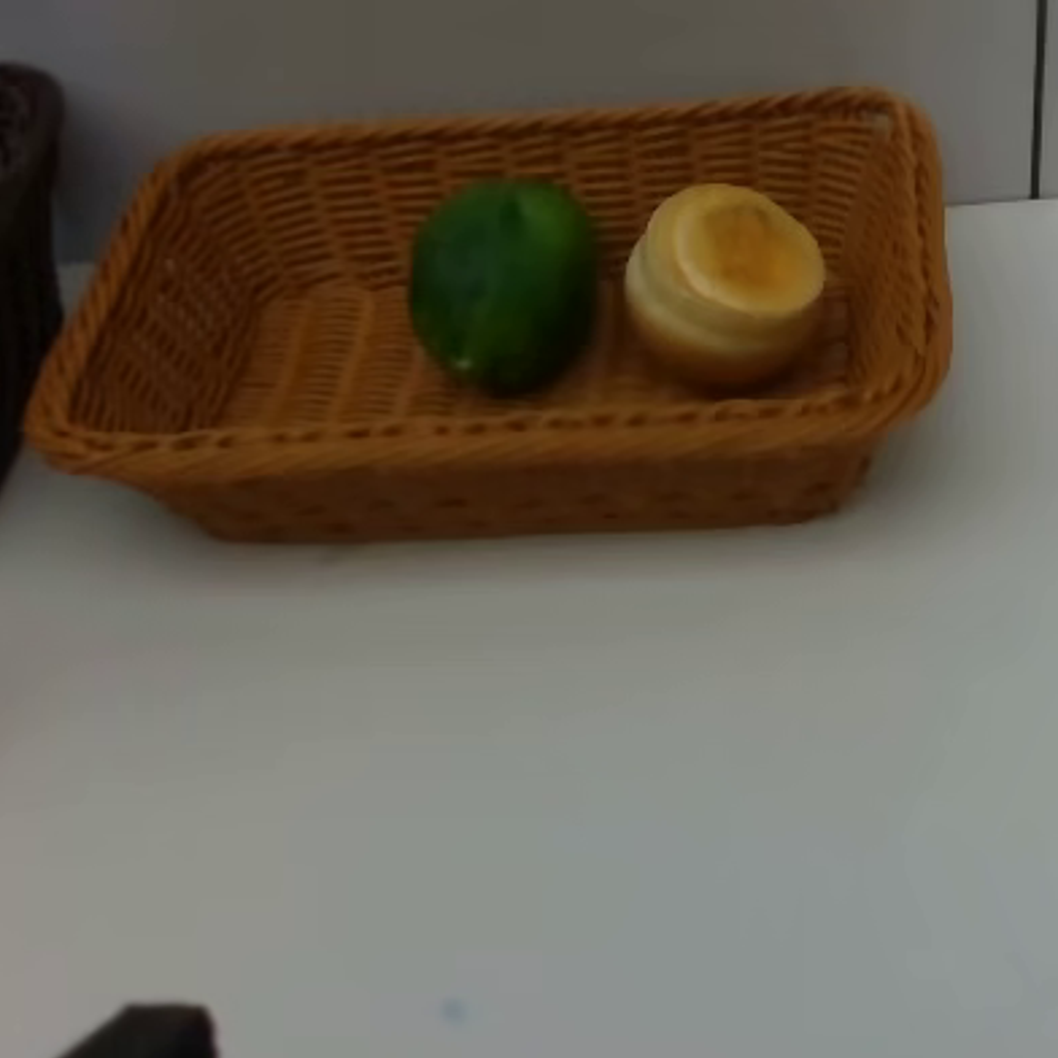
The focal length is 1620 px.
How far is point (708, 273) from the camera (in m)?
0.54
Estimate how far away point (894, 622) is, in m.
0.51
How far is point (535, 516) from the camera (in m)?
0.54
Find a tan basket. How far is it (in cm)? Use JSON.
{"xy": [238, 371], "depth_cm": 62.2}
